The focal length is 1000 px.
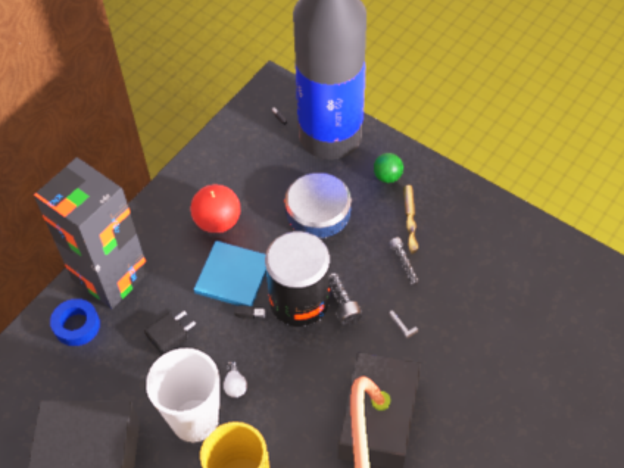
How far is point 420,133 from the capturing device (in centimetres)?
240.9

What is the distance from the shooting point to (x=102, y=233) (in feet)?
3.73

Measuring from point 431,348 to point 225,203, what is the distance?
31.5 cm

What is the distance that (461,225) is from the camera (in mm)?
1306

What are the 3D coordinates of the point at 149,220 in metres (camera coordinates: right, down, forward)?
(-0.211, -0.018, 1.320)

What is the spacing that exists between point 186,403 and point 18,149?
694 millimetres

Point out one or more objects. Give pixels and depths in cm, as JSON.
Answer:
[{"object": "tile", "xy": [231, 274], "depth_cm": 126.3}, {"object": "charger", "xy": [167, 333], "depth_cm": 120.7}, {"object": "bolt", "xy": [346, 306], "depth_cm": 121.2}]

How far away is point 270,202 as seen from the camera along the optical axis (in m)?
1.33

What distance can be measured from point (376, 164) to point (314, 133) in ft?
0.30

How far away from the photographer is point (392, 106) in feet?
8.05

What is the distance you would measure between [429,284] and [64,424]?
0.47 meters

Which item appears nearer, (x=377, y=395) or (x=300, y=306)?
(x=377, y=395)

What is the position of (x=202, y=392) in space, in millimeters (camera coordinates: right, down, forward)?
(-126, 182, 1162)

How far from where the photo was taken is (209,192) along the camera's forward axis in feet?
4.18

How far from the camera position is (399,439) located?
1.10 meters

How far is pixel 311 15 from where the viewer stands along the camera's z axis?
1.16m
